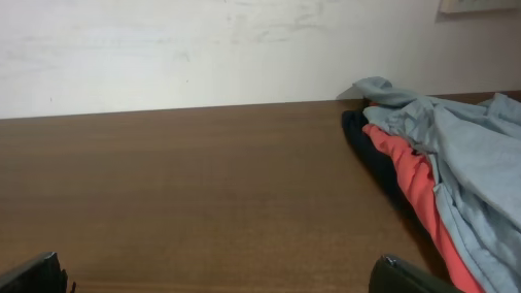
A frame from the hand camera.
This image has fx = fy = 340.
1. The grey garment at (483, 141), left or right of the fingertips, and how much? I need it in inches.
10.8 to the right
2. how far from the red garment at (412, 165) are the gripper tips right now
I need it in inches. Just the number.
13.2
3. how far in front of the tool tip is the grey garment at (483, 141), along the approach
I need it in inches. Just the number.
9.6
